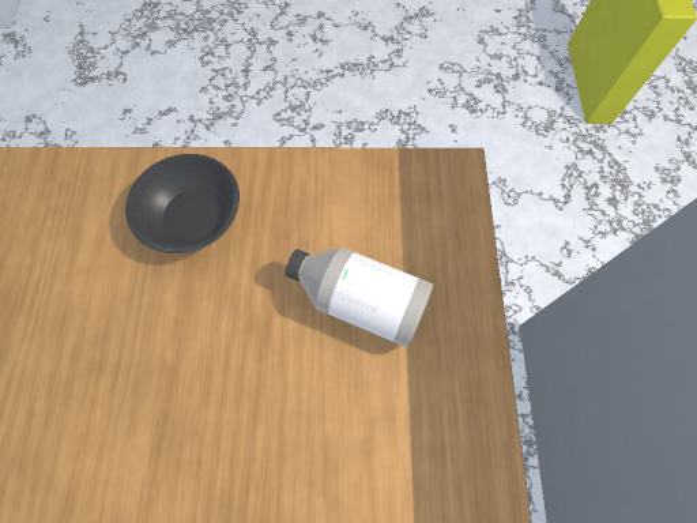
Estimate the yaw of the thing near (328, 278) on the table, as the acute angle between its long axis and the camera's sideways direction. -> About 24 degrees
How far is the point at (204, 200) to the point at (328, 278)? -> About 19.4 centimetres
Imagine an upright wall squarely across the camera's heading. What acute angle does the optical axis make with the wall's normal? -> About 68 degrees
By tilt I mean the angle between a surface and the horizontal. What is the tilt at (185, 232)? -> About 1 degree
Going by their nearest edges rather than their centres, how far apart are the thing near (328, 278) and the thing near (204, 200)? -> About 7.6 centimetres
